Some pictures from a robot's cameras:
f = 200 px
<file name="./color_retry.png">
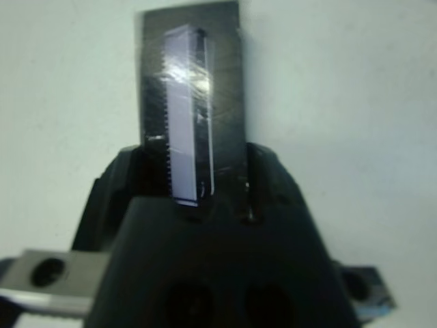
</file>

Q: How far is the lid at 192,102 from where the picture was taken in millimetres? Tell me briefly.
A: Around 100 mm.
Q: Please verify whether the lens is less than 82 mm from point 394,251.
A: No
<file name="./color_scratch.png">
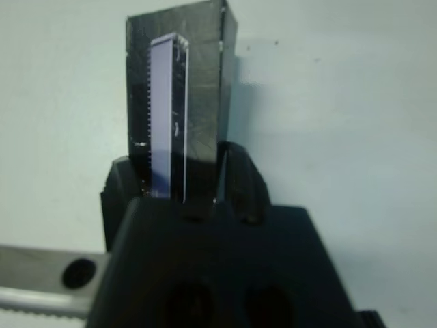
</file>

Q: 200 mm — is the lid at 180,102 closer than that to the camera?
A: Yes
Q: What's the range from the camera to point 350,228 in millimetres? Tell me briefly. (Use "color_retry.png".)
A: Roughly 125 mm.
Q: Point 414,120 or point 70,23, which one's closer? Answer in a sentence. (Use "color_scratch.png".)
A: Point 414,120 is the nearer one.
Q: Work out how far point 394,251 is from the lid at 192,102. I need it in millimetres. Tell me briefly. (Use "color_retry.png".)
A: Best guess: 152 mm.
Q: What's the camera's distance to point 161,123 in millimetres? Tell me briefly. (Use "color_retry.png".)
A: Somewhere near 103 mm.
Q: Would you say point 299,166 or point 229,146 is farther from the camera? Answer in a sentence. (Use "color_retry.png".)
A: Point 299,166 is deeper.
